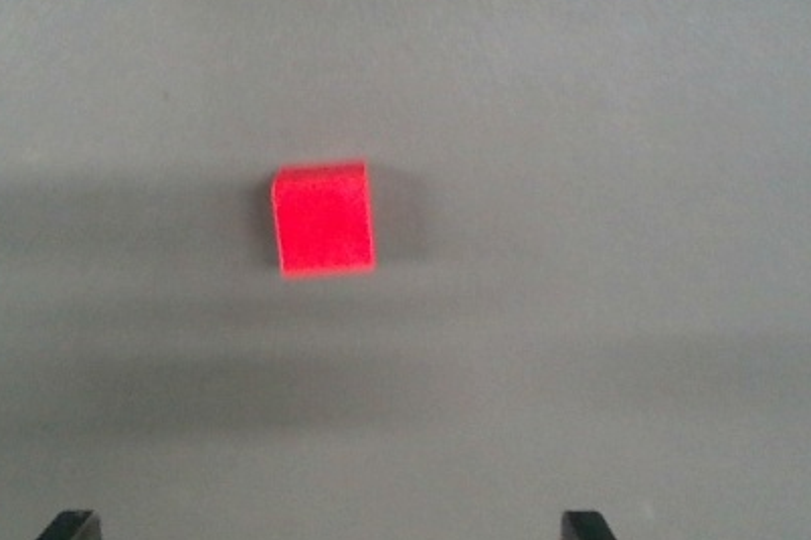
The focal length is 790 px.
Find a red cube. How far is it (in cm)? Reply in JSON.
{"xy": [318, 201], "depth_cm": 29.8}
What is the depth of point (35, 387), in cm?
34.2
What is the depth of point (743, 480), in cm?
36.1
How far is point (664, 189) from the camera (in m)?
0.32
